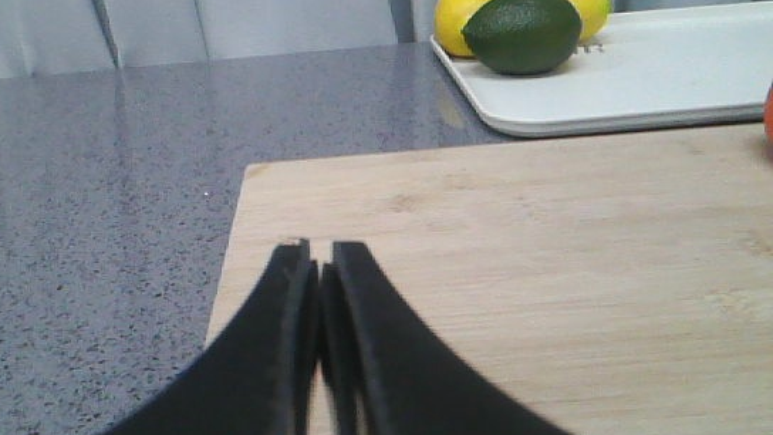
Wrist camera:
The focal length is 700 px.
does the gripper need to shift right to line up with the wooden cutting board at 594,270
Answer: yes
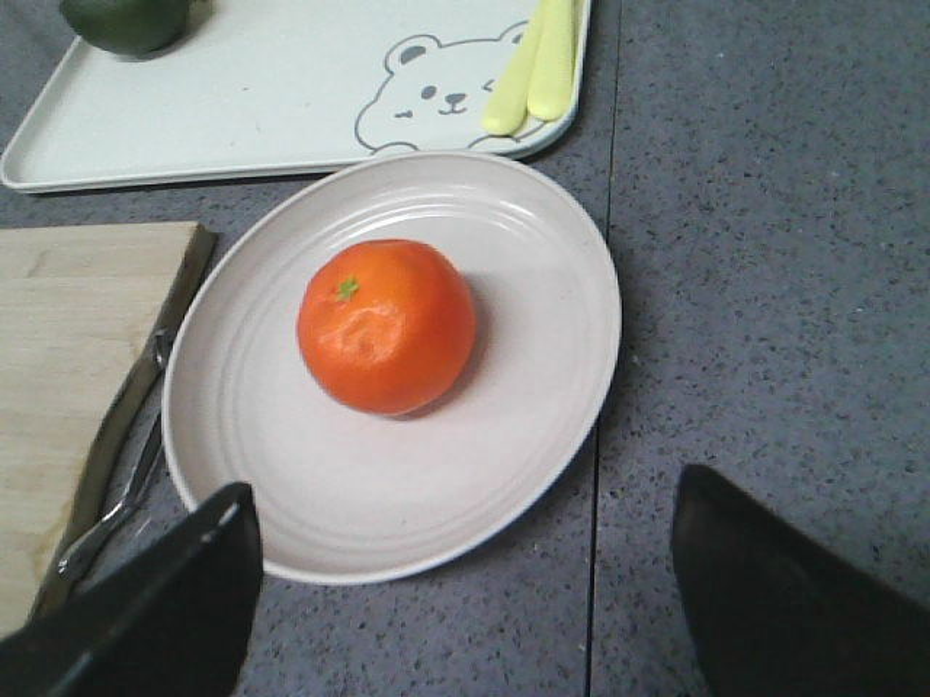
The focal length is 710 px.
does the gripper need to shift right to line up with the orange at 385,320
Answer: no
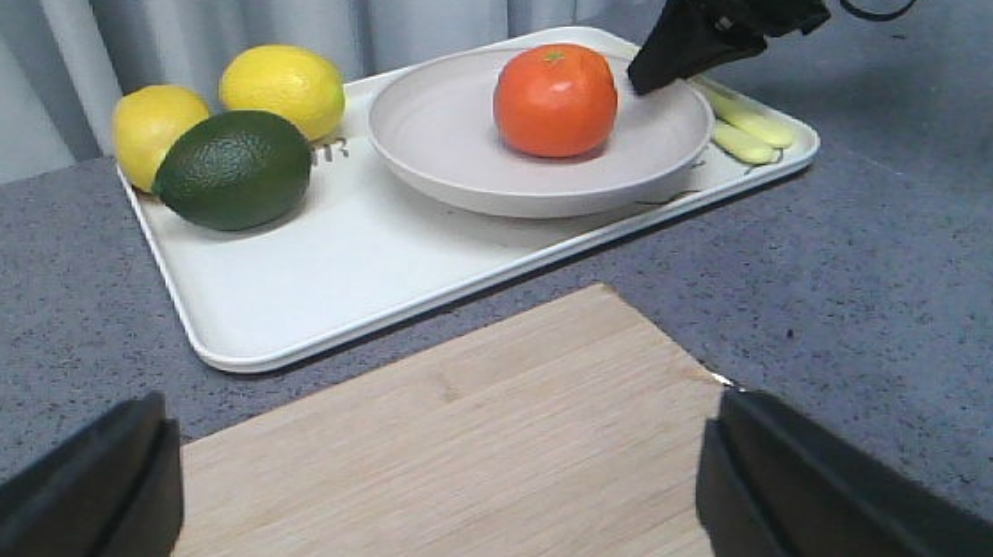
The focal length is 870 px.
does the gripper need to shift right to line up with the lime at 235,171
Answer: no
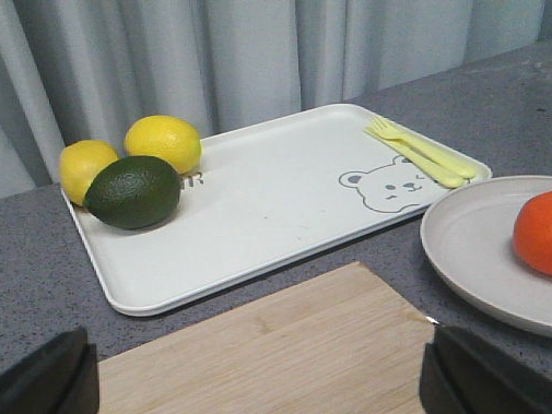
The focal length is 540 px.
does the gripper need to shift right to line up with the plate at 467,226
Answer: yes
